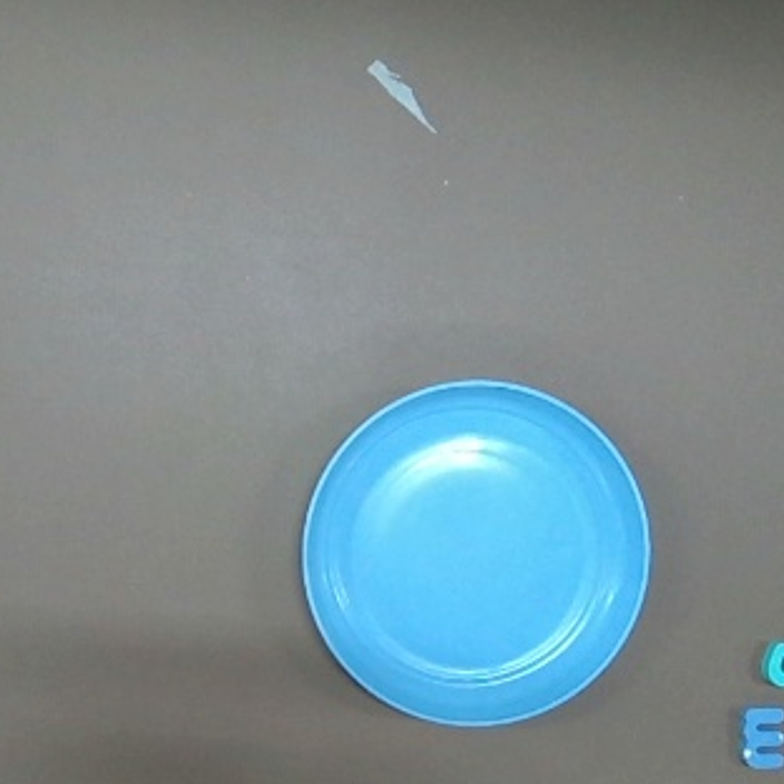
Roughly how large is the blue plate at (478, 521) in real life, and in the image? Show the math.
True span: about 19.5 cm
Edges: (305, 554), (649, 554)
Span in pixels = 649 - 305 = 344 px
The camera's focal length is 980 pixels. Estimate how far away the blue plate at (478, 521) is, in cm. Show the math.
Depth = focal length * true span / span in pixels = 980 * 19.5 / 344 = 55.6 cm
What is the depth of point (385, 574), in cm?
56.6
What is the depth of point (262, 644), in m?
0.578
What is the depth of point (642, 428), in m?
0.571
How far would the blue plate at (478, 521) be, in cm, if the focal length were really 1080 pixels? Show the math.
Depth = focal length * true span / span in pixels = 1080 * 19.5 / 344 = 61.2 cm
